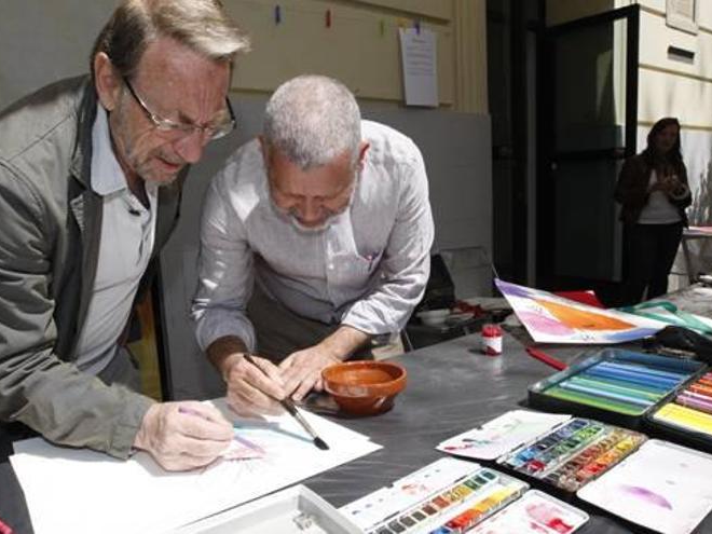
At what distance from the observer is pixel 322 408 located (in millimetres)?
1075

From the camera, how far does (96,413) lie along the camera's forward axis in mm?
876

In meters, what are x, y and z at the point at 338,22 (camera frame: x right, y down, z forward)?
(-0.10, -1.30, 3.18)

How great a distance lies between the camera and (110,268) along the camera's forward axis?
1.15m

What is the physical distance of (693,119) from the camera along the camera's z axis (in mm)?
5735

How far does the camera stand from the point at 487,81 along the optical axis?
13.6 ft

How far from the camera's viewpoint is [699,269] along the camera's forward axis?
12.0ft

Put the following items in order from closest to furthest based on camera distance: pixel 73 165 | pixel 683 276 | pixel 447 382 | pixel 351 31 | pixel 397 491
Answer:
1. pixel 397 491
2. pixel 73 165
3. pixel 447 382
4. pixel 351 31
5. pixel 683 276

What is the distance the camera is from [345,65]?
3.25 meters

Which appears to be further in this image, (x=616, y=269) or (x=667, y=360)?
(x=616, y=269)

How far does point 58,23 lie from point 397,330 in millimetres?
1750

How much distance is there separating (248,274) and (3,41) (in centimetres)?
137

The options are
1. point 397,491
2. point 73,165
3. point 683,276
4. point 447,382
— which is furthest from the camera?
point 683,276

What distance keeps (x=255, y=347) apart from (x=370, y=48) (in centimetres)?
235

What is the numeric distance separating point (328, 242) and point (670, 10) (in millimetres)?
5180

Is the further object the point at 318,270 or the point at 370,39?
the point at 370,39

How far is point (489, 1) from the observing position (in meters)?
4.57

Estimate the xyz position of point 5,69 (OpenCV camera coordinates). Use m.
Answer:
(-1.25, -0.70, 2.08)

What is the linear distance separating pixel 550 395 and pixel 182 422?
593 millimetres

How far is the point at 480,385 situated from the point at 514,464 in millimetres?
388

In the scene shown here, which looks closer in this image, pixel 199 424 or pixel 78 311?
pixel 199 424

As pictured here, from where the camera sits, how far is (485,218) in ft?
13.6

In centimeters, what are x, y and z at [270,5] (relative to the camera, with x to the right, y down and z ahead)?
(-42, -126, 288)
